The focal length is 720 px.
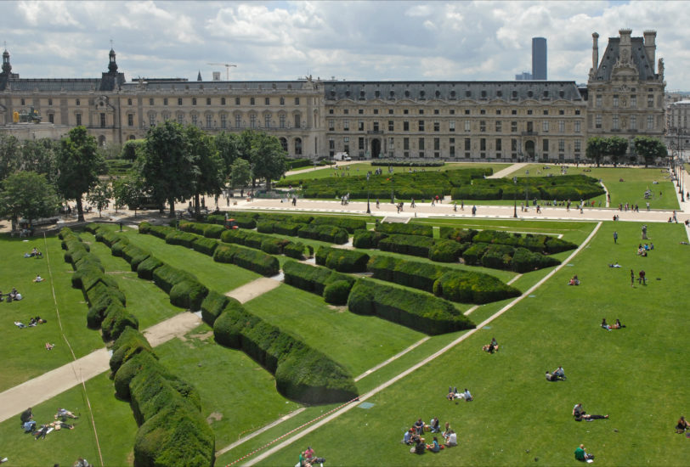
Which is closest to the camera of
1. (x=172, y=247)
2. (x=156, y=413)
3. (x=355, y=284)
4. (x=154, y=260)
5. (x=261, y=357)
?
(x=156, y=413)

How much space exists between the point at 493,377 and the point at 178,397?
1524 cm

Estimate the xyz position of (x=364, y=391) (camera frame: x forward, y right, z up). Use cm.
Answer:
(3550, 94, -776)

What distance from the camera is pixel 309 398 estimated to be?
34906 millimetres

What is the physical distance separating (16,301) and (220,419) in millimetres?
27810

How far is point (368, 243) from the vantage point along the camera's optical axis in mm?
66000

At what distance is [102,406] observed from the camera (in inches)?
1391

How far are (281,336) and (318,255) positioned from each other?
72.7 ft

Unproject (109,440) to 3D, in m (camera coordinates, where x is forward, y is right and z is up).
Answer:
(31.69, -10.31, -9.05)

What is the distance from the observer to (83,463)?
28.8m

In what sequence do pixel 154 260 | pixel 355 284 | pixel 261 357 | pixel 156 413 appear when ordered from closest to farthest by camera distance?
pixel 156 413, pixel 261 357, pixel 355 284, pixel 154 260

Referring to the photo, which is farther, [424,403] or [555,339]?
[555,339]

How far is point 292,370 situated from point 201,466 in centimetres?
898

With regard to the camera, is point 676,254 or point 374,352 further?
point 676,254

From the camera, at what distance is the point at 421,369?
123 ft

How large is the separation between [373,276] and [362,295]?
8722mm

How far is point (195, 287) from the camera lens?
5134 centimetres

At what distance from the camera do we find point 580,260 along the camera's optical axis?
2255 inches

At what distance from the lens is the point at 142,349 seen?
1518 inches

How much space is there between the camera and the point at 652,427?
99.1 ft

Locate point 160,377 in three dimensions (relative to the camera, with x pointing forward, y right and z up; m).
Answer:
(33.88, -8.64, -6.73)

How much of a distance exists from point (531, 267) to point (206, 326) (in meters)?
25.0
